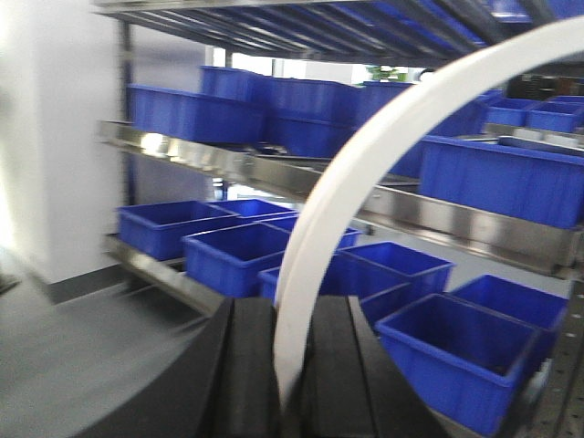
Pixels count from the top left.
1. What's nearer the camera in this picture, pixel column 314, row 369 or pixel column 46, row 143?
pixel column 314, row 369
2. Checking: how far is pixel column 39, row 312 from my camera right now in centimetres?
approx. 247 centimetres
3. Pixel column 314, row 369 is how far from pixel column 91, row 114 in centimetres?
approx. 251 centimetres
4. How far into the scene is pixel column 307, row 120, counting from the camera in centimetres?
approx. 152 centimetres
